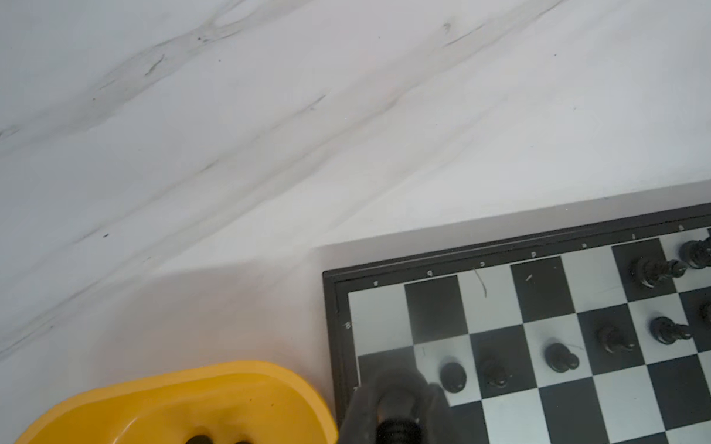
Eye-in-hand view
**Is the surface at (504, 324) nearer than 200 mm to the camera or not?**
no

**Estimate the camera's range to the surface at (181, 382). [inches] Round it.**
8 in

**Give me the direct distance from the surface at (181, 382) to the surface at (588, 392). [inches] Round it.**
9 in

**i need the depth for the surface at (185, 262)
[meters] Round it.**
0.29 m

